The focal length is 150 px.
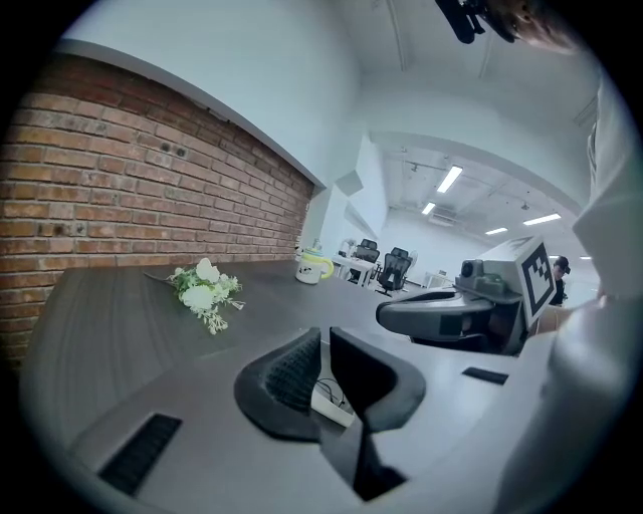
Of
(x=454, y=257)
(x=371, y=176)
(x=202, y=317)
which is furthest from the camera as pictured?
(x=454, y=257)

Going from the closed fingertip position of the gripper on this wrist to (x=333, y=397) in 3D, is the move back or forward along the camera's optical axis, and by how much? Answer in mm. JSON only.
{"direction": "forward", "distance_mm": 78}

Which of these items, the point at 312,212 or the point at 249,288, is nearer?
the point at 249,288

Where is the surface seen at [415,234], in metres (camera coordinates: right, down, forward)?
(3.363, -0.797, 4.946)

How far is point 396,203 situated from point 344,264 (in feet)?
14.105

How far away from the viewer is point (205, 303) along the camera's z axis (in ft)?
0.956

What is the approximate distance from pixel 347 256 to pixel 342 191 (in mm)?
1140

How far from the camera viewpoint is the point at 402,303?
12.9cm

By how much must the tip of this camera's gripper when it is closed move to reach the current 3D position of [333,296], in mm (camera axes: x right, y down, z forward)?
(39, 119, 527)

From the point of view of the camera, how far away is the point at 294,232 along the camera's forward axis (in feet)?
4.213

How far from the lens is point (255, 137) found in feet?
2.082

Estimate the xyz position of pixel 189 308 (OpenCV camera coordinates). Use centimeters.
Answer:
(-31.3, 12.4, 28.1)

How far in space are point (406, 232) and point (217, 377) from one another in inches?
234.54

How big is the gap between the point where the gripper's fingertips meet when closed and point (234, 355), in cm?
23.3

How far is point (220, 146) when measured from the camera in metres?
0.550

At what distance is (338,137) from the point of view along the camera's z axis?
1165 mm

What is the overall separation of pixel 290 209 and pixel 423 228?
17.670 ft

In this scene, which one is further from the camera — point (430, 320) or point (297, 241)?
point (297, 241)

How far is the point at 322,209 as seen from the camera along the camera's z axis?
1.295m

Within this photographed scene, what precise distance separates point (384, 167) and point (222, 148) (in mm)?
3544

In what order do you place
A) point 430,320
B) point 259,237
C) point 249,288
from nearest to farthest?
1. point 430,320
2. point 249,288
3. point 259,237

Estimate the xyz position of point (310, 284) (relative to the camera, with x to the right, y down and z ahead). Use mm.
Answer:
(-52, 133, 706)

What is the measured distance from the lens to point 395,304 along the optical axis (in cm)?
12.8

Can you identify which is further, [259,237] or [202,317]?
[259,237]

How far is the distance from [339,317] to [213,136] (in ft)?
3.071

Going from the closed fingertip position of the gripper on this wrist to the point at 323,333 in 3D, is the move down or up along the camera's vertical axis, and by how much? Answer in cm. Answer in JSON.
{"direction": "down", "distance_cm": 14.6}

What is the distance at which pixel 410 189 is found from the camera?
395.7 centimetres
